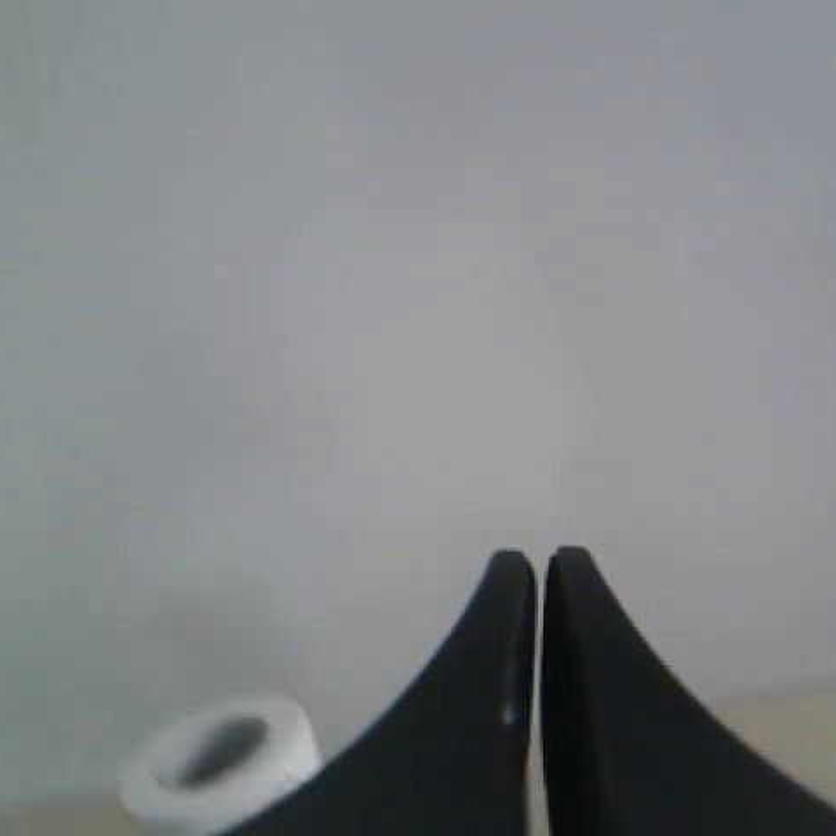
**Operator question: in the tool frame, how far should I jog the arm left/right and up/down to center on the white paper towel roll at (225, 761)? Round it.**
Left 15 centimetres, down 25 centimetres.

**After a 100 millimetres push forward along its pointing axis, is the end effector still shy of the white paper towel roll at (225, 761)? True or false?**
True.

